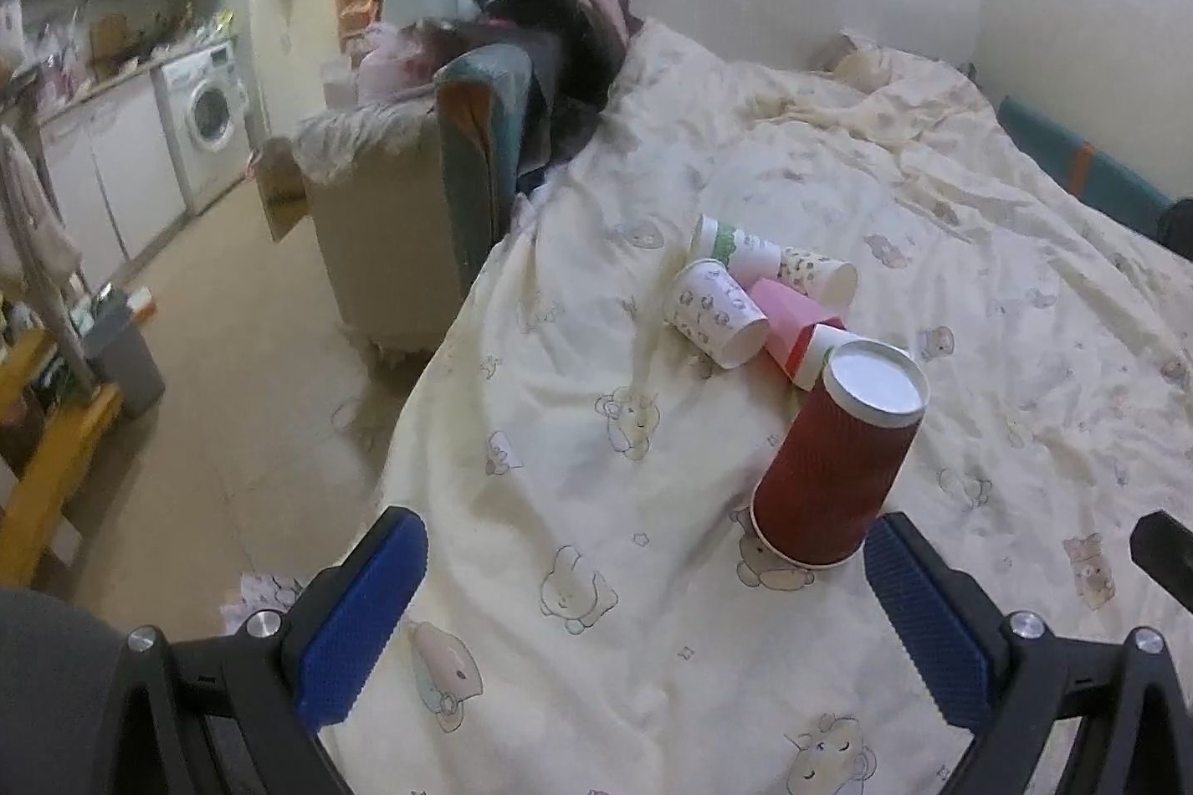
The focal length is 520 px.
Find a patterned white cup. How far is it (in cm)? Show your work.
Location: (708, 307)
Edges: (676, 276), (760, 348)
Apparent size = sqrt((760 - 676)^2 + (348 - 276)^2) = 111 px
Real size: about 9.1 cm
Distance = focal length * real size / apparent size = 520 * 9.1 / 111 = 42.6 cm
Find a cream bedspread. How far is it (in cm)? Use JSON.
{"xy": [606, 669], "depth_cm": 21.7}
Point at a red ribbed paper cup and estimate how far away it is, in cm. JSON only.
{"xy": [824, 488], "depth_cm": 26.5}
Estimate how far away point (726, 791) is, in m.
0.166
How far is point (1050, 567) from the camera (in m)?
0.284
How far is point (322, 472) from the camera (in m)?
0.887
